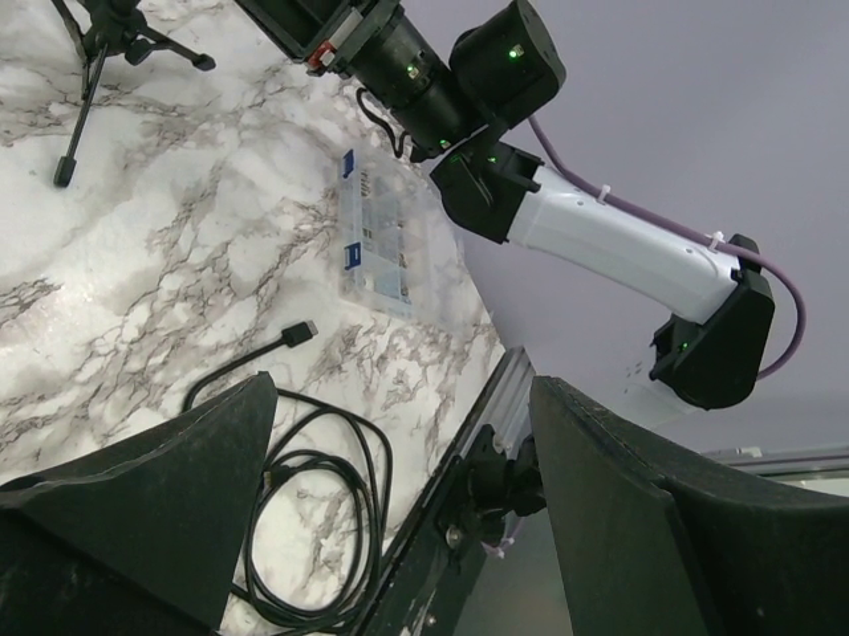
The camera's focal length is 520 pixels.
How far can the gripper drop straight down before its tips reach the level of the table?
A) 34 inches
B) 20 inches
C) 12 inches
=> C
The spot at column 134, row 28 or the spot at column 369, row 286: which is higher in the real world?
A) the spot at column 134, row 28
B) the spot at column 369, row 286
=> A
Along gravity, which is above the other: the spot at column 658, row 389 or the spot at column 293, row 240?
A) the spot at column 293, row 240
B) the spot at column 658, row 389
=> B
